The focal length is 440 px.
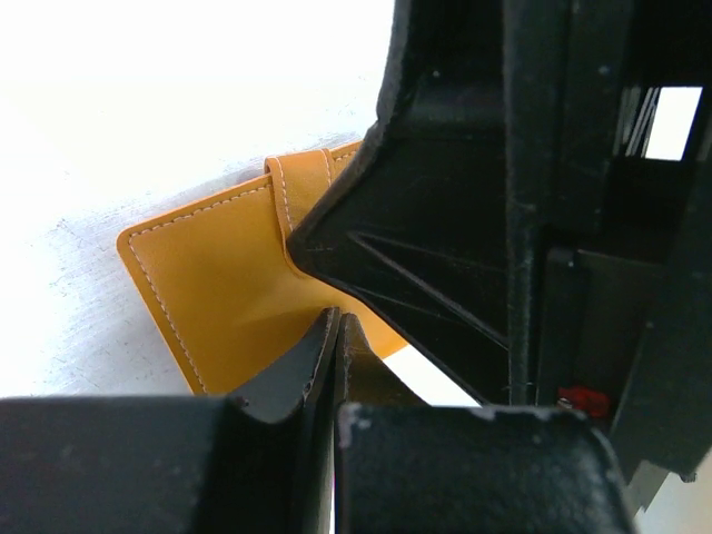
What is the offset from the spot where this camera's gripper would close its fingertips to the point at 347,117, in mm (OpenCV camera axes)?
(3, -75, 14)

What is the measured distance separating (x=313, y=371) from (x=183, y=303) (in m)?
0.051

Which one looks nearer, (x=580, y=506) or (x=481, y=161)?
(x=580, y=506)

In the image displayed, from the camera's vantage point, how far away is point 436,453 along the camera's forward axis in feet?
0.102

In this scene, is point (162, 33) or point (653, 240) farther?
point (162, 33)

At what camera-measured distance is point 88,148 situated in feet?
0.392

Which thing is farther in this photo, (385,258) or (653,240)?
(385,258)

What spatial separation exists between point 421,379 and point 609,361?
0.454 ft

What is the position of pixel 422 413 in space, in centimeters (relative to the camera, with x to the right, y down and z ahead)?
(0.5, 1.1, 3.3)

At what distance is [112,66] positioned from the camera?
0.396 ft

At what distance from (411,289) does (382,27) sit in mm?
117

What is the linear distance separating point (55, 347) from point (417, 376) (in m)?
0.136

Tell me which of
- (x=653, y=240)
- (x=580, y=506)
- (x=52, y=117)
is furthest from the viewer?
(x=52, y=117)

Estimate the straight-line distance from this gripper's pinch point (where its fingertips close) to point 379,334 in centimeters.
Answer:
1.8

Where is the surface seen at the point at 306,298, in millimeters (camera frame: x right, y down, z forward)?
(-15, 9, 143)

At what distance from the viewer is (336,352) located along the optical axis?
0.356 feet

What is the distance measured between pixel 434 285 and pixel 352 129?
94 mm

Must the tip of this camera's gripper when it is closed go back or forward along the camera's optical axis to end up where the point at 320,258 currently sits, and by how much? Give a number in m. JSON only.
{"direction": "back", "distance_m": 0.028}

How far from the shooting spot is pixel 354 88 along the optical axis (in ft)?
0.536

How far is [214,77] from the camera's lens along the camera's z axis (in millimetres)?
136

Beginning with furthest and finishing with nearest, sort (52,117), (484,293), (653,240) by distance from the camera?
(52,117), (484,293), (653,240)

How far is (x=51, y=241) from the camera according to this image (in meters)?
0.117

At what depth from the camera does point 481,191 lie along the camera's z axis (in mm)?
73

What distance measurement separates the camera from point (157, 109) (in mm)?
128

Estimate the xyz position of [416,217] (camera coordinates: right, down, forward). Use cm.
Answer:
(1.2, -1.1, 8.7)

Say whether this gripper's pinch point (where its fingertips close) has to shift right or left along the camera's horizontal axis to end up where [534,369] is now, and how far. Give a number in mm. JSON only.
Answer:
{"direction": "right", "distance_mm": 36}

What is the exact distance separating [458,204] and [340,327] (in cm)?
6.1
